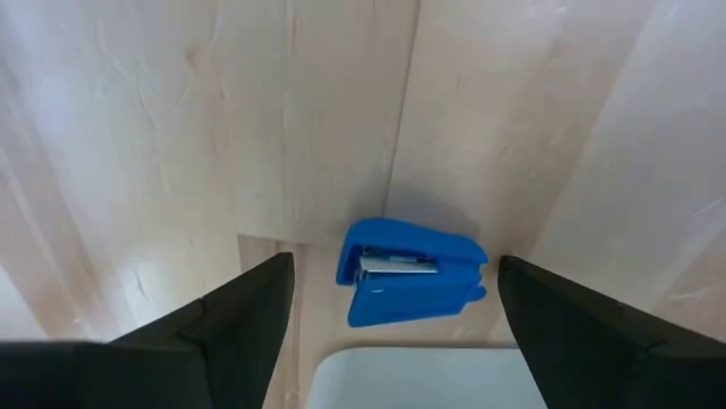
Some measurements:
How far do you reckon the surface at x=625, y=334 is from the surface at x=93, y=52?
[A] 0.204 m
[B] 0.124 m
B
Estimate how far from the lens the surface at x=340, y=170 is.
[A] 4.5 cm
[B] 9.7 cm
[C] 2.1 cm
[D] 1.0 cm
B
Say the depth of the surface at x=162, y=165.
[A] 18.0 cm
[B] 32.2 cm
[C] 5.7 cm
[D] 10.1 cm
D
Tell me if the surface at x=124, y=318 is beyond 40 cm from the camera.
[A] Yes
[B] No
B
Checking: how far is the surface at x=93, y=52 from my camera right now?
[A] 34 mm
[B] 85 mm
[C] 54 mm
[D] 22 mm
B
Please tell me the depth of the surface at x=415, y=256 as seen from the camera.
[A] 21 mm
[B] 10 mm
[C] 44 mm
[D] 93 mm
D
